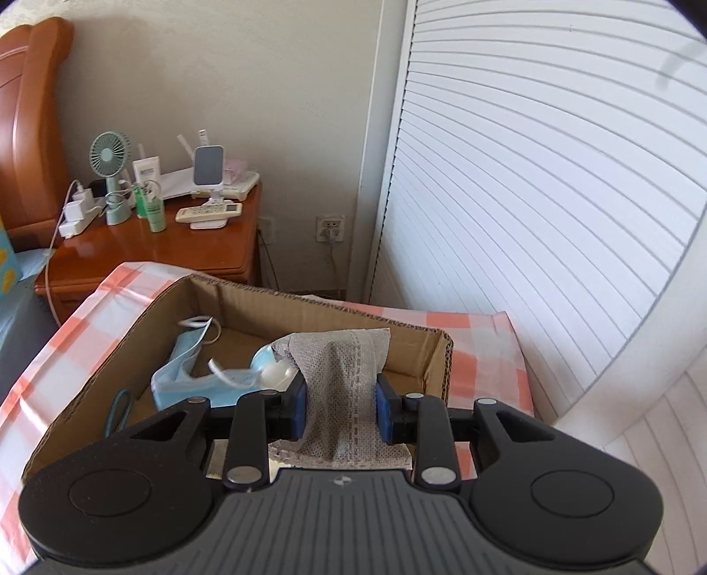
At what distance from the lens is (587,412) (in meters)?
0.211

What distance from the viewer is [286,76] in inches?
25.97

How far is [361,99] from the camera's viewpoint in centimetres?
72.6

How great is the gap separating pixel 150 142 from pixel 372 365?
0.881 m

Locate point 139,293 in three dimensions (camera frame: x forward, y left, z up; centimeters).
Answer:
(37.2, 26.4, 1.3)

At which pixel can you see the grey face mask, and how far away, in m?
(343, 389), 0.133 m

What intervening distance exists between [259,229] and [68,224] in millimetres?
554

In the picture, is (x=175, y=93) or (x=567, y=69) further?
(x=175, y=93)

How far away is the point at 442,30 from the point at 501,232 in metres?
0.424

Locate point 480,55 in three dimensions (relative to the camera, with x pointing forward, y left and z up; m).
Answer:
(0.359, -0.207, 0.373)

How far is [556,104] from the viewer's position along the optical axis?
250 mm

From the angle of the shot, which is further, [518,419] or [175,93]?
[175,93]

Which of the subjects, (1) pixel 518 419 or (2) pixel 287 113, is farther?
(2) pixel 287 113

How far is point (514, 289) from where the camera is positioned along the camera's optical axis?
377 millimetres

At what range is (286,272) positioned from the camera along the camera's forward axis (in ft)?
3.467

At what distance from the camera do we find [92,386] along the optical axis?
0.193 meters

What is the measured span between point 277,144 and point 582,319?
787 millimetres

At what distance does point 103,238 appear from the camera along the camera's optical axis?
568 mm
